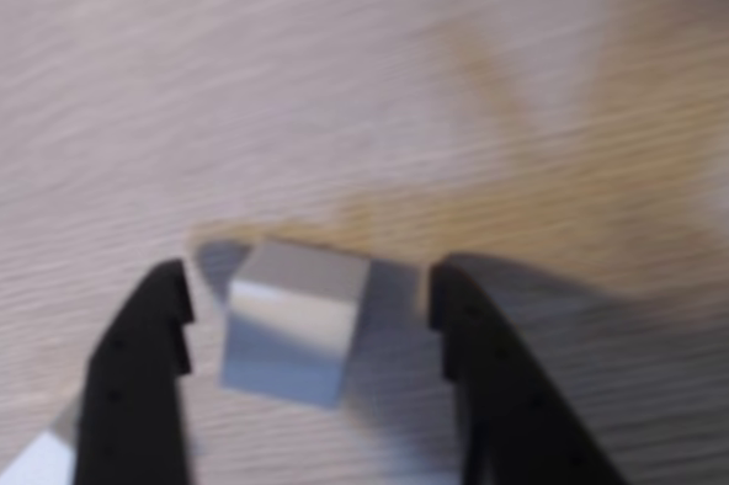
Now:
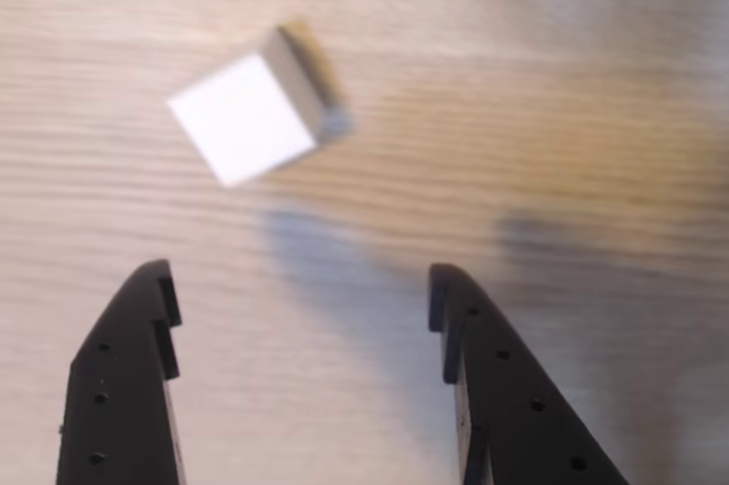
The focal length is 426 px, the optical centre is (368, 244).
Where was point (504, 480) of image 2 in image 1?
on the gripper
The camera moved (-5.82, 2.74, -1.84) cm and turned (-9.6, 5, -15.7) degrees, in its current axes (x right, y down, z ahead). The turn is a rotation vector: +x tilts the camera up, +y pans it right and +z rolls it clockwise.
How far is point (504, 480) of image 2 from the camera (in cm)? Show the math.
Match in image 1: it moves with the camera, so can't triangulate
Estimated depth ≈ 6.6 cm
